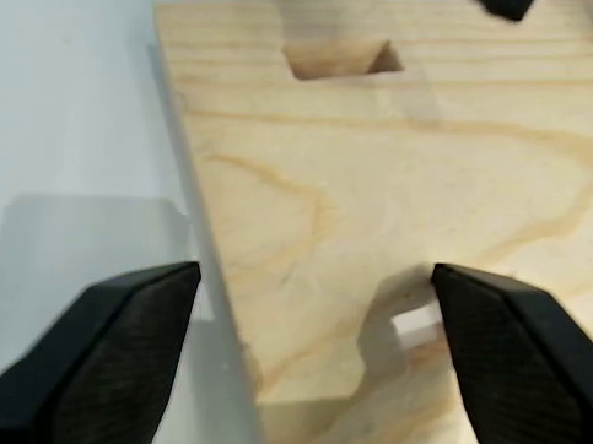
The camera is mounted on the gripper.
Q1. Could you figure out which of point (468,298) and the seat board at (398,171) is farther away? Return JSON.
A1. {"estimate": "seat board at (398,171)"}

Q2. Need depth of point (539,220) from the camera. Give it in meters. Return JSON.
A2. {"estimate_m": 0.114}

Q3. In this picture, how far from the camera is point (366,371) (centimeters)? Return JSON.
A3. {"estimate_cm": 8.4}

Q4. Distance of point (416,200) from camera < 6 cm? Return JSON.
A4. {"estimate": false}

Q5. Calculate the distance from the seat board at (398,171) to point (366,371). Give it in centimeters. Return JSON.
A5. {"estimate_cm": 6.0}

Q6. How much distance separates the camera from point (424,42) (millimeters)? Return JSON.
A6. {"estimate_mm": 145}

